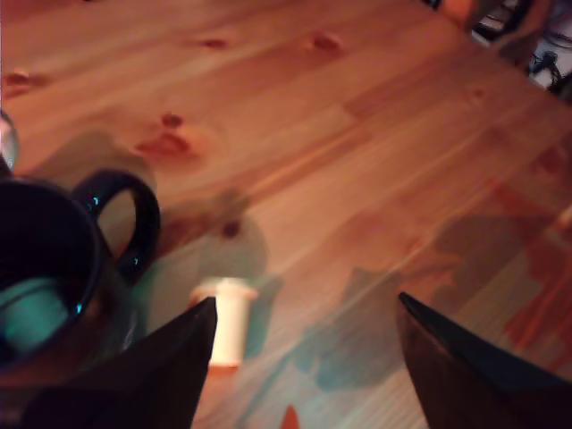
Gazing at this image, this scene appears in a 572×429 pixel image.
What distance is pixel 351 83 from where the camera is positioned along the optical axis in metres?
0.37

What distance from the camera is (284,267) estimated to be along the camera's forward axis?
0.27 meters

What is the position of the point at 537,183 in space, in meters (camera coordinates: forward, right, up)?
(0.331, 0.205, 0.025)

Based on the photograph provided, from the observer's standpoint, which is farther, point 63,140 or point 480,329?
point 63,140

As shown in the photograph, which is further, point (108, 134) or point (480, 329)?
point (108, 134)

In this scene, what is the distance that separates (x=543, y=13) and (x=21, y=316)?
839mm

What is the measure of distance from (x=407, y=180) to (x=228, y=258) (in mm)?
153

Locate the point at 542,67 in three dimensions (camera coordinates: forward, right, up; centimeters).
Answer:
(99.9, 63.2, 36.3)

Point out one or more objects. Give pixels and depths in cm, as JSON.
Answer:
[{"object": "cup", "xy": [46, 269], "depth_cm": 21.8}, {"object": "capsule", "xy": [227, 326], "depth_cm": 21.3}]

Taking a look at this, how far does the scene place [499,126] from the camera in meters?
0.36

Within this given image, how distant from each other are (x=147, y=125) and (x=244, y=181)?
9.1 centimetres

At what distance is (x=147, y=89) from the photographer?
336 millimetres

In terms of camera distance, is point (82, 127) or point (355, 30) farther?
point (355, 30)

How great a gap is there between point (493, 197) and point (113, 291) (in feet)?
0.92

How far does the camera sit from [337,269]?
26.9cm

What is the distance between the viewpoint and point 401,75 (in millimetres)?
388

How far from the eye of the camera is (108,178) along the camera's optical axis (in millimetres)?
191

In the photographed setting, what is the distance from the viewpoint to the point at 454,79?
15.53 inches
